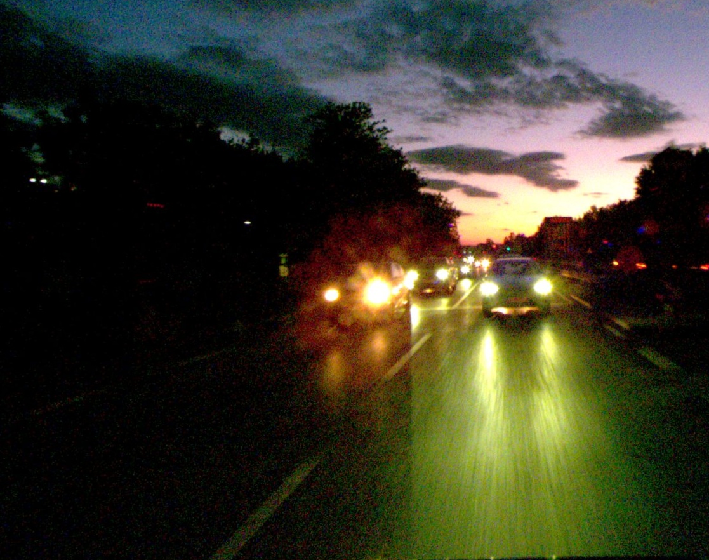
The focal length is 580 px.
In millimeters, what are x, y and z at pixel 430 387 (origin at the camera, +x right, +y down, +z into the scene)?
(971, 1368, 7378)

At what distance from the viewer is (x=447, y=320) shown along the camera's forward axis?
14814mm

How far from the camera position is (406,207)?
58.7 metres

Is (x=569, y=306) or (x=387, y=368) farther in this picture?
(x=569, y=306)

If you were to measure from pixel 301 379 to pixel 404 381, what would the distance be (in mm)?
1628

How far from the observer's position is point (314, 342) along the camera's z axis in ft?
41.3

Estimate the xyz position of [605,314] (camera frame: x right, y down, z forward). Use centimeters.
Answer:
(622, 90, 1350)

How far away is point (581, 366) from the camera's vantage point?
25.2ft

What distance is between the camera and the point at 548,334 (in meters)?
11.0

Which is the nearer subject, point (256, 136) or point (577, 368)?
point (577, 368)

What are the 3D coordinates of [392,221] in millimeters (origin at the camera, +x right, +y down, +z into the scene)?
(3841, -5620, 57672)

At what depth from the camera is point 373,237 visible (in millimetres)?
58523

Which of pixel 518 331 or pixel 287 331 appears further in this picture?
pixel 287 331

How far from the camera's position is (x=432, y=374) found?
8.18m

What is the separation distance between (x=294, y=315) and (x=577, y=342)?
10924 mm

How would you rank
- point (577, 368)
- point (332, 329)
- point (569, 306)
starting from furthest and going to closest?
point (569, 306)
point (332, 329)
point (577, 368)

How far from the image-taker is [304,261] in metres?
45.2

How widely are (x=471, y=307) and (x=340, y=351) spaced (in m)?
7.91

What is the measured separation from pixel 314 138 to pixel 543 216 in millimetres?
22386

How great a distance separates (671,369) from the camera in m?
7.06

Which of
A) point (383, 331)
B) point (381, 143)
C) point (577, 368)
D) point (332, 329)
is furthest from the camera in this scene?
point (381, 143)

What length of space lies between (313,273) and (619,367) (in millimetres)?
37864

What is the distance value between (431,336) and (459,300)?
31.7 ft
